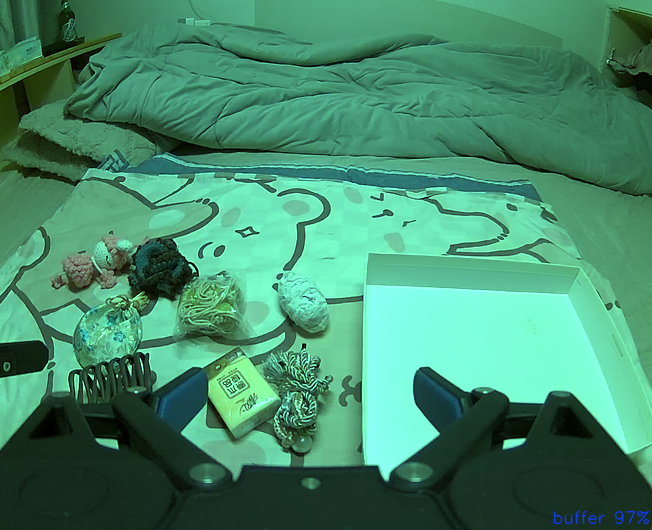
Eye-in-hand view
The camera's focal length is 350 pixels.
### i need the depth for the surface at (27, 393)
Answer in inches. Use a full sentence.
The estimated depth of the surface at (27, 393) from the camera is 11.0 in.

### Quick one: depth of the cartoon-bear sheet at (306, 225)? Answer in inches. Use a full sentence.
The camera's distance to the cartoon-bear sheet at (306, 225) comes out to 20.9 in.

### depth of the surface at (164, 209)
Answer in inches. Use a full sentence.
Measured from the camera, the surface at (164, 209) is 22.1 in away.

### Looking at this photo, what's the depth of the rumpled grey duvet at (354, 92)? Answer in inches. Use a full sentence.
From the viewpoint of this photo, the rumpled grey duvet at (354, 92) is 32.4 in away.

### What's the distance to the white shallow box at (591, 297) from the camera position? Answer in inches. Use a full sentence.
The white shallow box at (591, 297) appears at a camera distance of 14.5 in.

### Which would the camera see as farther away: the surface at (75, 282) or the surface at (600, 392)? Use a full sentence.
Measured from the camera, the farther of the surface at (75, 282) and the surface at (600, 392) is the surface at (75, 282).

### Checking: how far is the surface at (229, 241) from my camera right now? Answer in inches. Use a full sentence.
Measured from the camera, the surface at (229, 241) is 19.6 in away.

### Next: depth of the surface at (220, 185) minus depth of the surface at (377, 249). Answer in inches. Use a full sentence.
The distance from the camera to the surface at (220, 185) minus the distance to the surface at (377, 249) comes out to 4.2 in.

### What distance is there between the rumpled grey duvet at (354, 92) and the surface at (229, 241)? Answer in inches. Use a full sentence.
Between the rumpled grey duvet at (354, 92) and the surface at (229, 241), the distance is 22.0 in.

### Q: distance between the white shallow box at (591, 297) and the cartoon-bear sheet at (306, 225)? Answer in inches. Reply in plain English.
Straight-line distance, the white shallow box at (591, 297) to the cartoon-bear sheet at (306, 225): 16.7 in.

